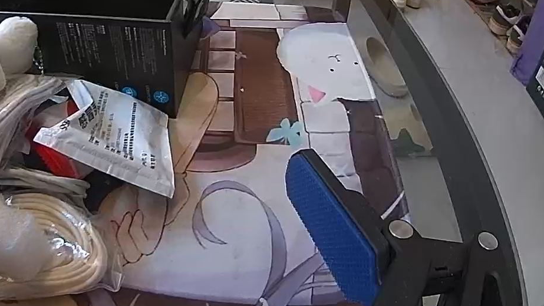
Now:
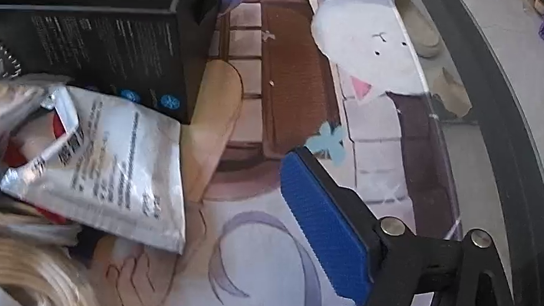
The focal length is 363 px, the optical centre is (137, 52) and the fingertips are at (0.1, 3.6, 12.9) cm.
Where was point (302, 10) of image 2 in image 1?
[269, 37]
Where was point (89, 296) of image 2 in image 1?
[98, 236]
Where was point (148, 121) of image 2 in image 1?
[143, 109]
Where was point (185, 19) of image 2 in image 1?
[176, 33]
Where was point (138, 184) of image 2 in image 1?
[138, 147]
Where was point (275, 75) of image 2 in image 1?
[245, 84]
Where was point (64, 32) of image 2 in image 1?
[82, 36]
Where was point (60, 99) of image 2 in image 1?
[75, 87]
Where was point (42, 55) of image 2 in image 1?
[61, 56]
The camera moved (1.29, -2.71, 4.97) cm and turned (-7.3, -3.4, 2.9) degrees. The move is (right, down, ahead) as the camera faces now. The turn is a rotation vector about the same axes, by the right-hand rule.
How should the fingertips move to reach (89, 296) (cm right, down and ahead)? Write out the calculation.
Match in image 1: (98, 236)
Lens distortion: too large to triangulate
Estimated depth ≈ 11.4 cm
Right of the camera ≈ -1.8 cm
Down from the camera ≈ 9.3 cm
From the fingertips = (right, down, depth) − fingertips = (-1.8, 9.3, 11.4) − (0.1, 3.6, 12.9) = (-1.9, 5.7, -1.5) cm
Is that point where the fingertips would close? no
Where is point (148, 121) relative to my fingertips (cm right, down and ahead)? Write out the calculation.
Match in image 1: (143, 109)
Lens distortion: small
Without the rotation = (143, 109) rotated by (7.3, 3.4, -2.9) degrees = (166, 61)
Shift in y = 61 − 121 = -60 px
Pixels from centre = 61 − 52 = 9 px
Depth = (focal length × move down − pixels from centre × move ahead) / shift = (363 × (-2.71) − 9 × 4.97) / (-60) = (-983.73 − 44.73) / (-60) = -1028.46 / (-60) = 17.1 cm
Right of the camera = (x − centre x) × depth / focal length = (148 − 137) × 17.1 / 363 = 0.5 cm
Down from the camera = (y − centre y) × depth / focal length = (121 − 52) × 17.1 / 363 = 3.3 cm
From the fingertips = (right, down, depth) − fingertips = (0.5, 3.3, 17.1) − (0.1, 3.6, 12.9) = (0.4, -0.3, 4.2) cm
Is that point where the fingertips would close? no
